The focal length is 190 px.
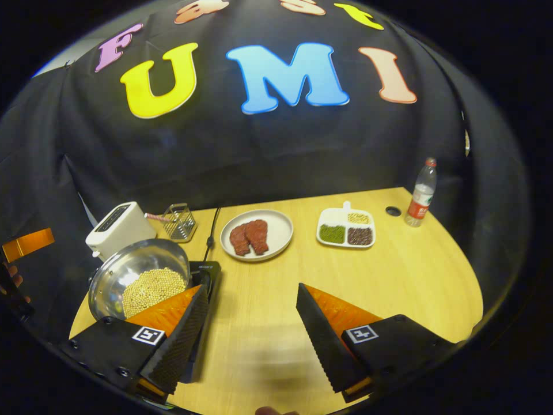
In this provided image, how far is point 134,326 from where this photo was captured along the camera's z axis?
5.3 centimetres

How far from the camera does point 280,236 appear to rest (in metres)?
0.50

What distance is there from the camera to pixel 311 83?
1.423 ft

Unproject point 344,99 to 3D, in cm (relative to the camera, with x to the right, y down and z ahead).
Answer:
(22.6, -38.0, 46.2)

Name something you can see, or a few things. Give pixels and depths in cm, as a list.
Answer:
- pot (135,272): 30.5 cm
- cooktop (204,271): 35.3 cm

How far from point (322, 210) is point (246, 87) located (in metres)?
0.49

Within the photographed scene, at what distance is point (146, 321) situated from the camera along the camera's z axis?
67mm

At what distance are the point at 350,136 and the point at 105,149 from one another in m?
0.95

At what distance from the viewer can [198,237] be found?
542mm

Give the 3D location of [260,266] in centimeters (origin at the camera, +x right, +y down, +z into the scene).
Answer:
(-3.7, 16.1, 42.2)

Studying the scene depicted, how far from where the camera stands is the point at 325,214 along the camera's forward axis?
53.9 cm

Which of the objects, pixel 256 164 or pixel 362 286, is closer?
pixel 362 286

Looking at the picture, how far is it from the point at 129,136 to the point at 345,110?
29.95 inches

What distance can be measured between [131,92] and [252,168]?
560 mm

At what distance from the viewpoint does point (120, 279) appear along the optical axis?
0.902ft

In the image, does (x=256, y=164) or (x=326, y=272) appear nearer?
(x=326, y=272)

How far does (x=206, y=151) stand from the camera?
0.55m

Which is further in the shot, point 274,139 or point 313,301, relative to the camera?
point 274,139
